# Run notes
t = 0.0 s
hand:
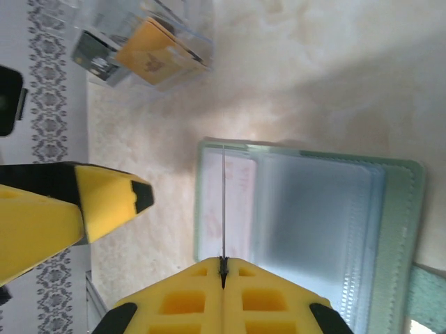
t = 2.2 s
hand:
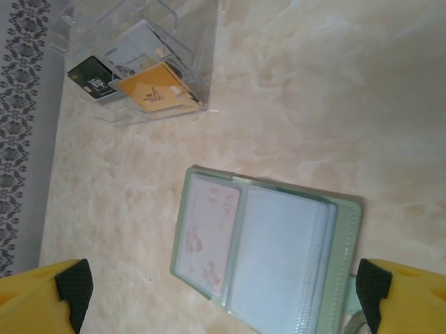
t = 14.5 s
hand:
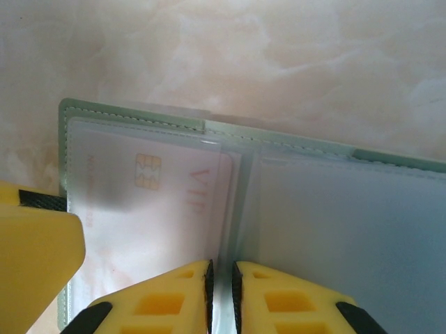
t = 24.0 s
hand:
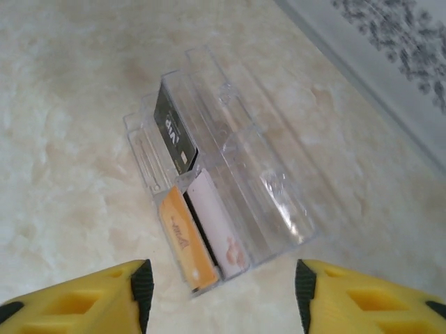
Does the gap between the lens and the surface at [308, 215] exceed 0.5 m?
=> No
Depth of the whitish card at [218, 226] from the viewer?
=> About 0.221 m
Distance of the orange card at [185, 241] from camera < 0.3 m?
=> Yes
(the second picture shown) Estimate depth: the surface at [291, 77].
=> About 0.199 m
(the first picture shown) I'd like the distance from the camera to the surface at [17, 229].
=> About 0.098 m
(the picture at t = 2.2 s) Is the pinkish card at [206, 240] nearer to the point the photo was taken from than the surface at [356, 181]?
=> No
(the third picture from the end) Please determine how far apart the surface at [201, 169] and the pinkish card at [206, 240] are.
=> About 0.065 m
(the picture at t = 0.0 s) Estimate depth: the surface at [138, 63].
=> About 0.247 m
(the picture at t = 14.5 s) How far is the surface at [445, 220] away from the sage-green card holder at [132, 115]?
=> About 0.095 m
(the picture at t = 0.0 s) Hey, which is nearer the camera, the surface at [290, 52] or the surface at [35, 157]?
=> The surface at [290, 52]
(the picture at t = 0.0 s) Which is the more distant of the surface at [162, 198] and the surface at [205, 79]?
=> The surface at [162, 198]
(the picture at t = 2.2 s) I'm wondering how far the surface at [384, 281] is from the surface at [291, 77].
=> About 0.156 m
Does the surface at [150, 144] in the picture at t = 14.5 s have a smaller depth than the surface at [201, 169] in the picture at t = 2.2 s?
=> Yes
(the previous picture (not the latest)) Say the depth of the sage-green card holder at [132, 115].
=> About 0.095 m
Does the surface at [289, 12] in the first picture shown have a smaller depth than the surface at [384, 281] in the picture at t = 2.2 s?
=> No
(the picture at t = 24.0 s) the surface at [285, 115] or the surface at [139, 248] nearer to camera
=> The surface at [139, 248]
